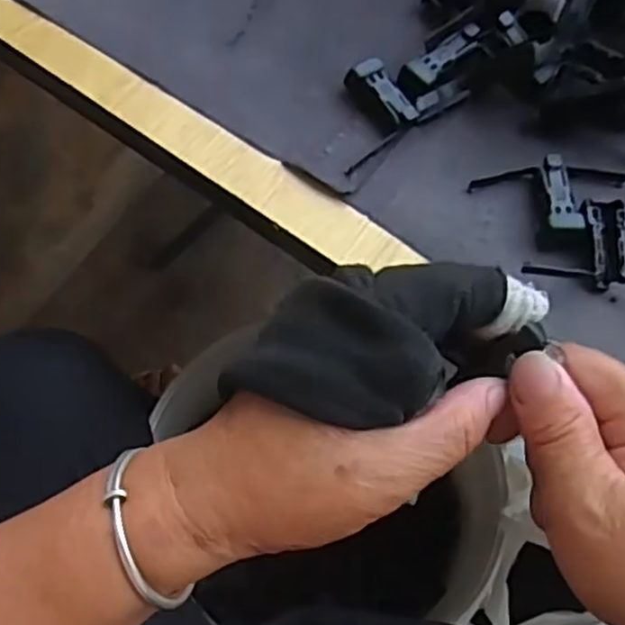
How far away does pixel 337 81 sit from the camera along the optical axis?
17.14 inches

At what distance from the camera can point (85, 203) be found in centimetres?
86.8

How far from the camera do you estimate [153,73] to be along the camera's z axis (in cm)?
43.0

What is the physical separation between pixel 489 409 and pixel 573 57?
0.264 meters

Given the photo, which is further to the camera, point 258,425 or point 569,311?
point 569,311

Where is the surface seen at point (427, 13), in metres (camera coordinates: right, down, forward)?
(0.064, -0.169, 0.459)

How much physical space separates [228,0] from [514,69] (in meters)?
0.170

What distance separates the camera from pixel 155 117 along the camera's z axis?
1.372ft

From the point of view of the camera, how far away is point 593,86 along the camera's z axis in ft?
1.363

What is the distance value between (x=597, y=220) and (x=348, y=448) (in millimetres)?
236

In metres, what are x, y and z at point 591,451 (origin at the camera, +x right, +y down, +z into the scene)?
(0.088, 0.045, 0.232)

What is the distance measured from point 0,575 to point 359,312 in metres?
0.153

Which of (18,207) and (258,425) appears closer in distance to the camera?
(258,425)

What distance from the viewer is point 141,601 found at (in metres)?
0.236

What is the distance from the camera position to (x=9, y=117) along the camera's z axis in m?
0.703

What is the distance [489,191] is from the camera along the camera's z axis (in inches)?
16.21

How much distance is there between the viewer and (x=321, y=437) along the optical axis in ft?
0.712

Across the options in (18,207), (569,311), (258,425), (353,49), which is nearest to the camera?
(258,425)

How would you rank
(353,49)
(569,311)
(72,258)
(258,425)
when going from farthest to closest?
(72,258), (353,49), (569,311), (258,425)

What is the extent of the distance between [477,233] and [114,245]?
0.636m

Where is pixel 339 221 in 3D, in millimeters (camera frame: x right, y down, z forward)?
(13, -46, 399)

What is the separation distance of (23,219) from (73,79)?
41.5 centimetres
